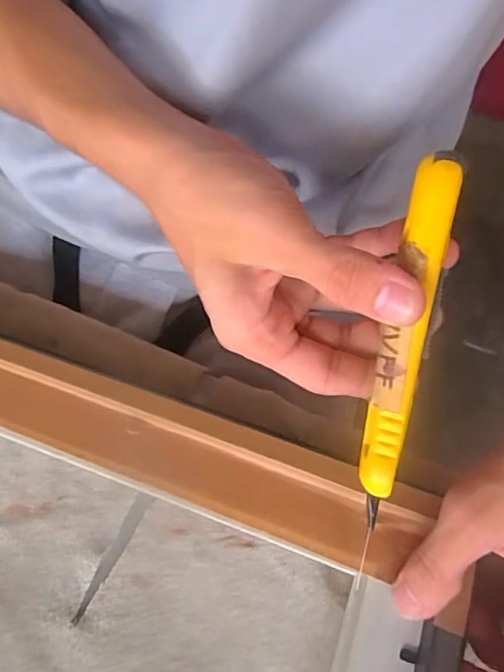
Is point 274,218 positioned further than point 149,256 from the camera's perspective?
No

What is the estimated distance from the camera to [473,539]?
0.191 m

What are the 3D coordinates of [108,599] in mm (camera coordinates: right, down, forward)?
(-65, 121, 240)

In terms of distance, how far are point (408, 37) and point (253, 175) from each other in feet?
0.284

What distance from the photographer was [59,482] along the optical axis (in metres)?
0.263

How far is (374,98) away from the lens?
22.3 cm

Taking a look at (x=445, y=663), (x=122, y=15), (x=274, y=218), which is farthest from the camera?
(x=122, y=15)

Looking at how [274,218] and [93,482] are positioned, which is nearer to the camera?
[274,218]

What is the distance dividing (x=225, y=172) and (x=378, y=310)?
2.83 inches

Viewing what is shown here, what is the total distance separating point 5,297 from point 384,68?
0.789 feet

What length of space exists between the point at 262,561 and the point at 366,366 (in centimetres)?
10.5

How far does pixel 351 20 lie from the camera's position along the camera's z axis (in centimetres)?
20.9

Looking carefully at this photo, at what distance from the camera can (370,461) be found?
0.193 m

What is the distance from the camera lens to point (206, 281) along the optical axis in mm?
195

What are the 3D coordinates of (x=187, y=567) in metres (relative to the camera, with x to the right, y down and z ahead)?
(-0.030, 0.108, 0.245)

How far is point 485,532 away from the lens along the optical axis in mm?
189

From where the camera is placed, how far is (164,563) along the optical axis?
246 mm

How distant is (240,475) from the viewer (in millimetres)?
244

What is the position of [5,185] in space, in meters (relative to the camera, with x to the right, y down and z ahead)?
(-0.165, -0.101, 0.351)

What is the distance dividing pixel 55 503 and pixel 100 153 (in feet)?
0.549

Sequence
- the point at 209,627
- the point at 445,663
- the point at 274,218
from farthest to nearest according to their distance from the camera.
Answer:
the point at 209,627, the point at 445,663, the point at 274,218

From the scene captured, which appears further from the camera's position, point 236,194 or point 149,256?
point 149,256

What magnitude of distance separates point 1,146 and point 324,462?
0.903ft
